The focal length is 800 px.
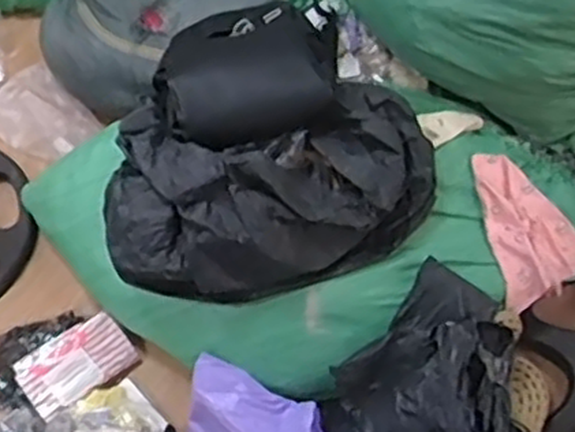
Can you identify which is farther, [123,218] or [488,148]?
[488,148]

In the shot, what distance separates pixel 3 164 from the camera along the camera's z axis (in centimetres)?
185.3

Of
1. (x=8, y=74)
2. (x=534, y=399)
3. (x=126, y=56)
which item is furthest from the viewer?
(x=8, y=74)

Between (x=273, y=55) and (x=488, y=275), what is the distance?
0.584 m

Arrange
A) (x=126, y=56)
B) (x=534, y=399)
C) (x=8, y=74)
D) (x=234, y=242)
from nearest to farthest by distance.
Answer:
(x=234, y=242) < (x=534, y=399) < (x=126, y=56) < (x=8, y=74)

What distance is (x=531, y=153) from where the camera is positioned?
160.7cm

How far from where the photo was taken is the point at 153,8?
1790 millimetres

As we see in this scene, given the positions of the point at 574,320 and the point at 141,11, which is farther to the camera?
the point at 141,11

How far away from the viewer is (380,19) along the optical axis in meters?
1.598

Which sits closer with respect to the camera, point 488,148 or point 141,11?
point 488,148

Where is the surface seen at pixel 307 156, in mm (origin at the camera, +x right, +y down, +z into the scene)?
(37, -107, 1438)

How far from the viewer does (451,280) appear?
1.496 metres

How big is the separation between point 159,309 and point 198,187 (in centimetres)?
32.1

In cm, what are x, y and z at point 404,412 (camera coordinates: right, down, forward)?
(20.1, 33.5, 135.6)

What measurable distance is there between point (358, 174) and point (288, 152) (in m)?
0.132

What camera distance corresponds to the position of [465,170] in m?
1.557

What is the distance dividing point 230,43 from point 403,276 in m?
0.550

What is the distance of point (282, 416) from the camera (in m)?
1.484

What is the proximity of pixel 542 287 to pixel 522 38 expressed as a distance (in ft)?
1.565

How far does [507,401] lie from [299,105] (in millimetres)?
670

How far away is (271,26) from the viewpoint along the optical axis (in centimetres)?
154.7

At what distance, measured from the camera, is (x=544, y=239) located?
60.46 inches

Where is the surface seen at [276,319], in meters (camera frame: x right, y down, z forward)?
(-0.021, 0.194, 1.496)
